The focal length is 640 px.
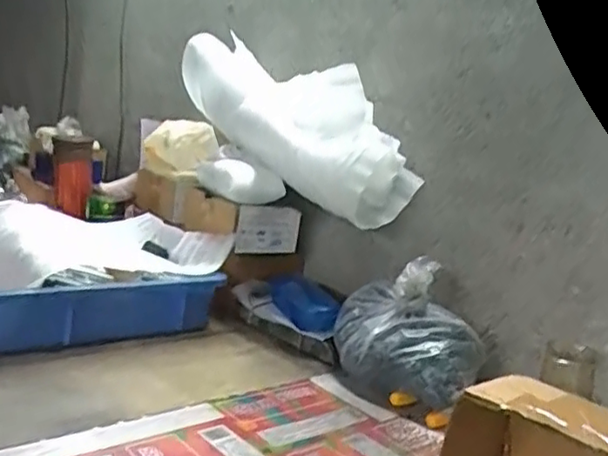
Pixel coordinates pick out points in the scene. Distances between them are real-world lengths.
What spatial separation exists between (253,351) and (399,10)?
0.489m

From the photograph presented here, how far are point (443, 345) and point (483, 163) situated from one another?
9.14 inches

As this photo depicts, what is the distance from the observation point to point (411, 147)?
0.841 meters

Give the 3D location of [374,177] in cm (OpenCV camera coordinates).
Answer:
(8.5, -6.1, 77.9)

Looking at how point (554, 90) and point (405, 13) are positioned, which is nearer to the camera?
point (554, 90)

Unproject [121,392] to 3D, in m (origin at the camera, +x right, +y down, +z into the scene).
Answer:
(-0.184, 0.166, 0.648)

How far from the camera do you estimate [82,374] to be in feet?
2.243

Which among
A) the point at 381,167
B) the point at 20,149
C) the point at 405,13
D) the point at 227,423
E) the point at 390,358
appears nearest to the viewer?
the point at 227,423

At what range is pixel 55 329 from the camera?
0.718m

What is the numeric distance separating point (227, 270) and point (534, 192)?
1.324 ft

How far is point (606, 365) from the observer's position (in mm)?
680

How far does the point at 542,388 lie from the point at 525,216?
38.0cm

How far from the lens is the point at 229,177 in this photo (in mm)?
864

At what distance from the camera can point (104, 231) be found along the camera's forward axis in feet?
3.334

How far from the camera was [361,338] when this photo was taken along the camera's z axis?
73.1cm

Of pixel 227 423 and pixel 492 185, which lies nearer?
pixel 227 423

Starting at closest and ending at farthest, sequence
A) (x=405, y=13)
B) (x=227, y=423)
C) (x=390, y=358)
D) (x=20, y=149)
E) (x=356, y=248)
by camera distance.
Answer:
(x=227, y=423)
(x=390, y=358)
(x=405, y=13)
(x=356, y=248)
(x=20, y=149)

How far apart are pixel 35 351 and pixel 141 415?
0.184 meters

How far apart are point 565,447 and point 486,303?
40.9cm

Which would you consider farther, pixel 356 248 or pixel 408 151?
pixel 356 248

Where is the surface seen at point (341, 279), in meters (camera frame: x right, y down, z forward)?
(0.062, 0.085, 1.053)

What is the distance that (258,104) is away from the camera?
0.873 metres

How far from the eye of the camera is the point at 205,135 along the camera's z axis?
1.073 m
